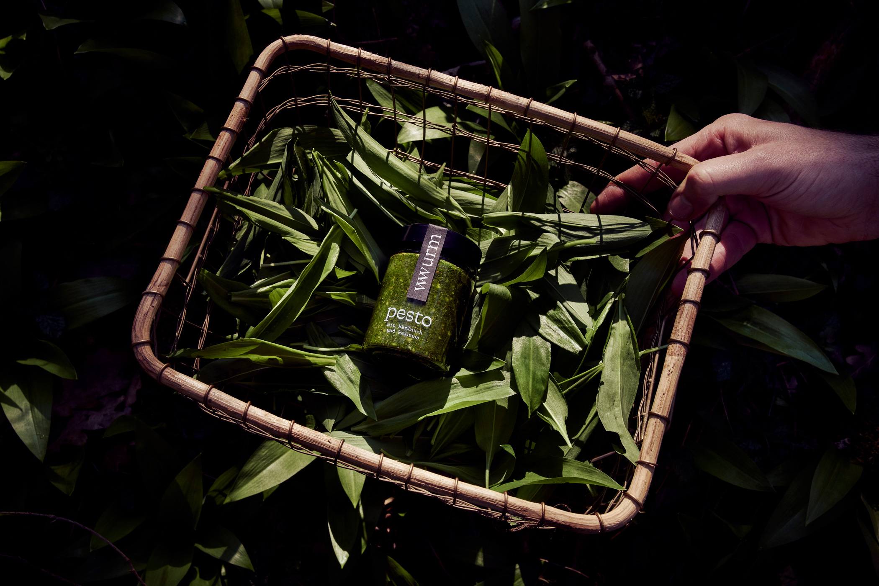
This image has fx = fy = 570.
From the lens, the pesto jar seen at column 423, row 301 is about 15.1 inches away.
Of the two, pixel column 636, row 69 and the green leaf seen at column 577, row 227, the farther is pixel column 636, row 69.
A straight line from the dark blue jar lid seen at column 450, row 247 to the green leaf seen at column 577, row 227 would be 4.6 inches long.
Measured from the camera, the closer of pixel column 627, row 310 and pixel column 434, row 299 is pixel column 434, row 299.
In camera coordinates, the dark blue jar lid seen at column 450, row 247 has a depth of 15.6 inches.
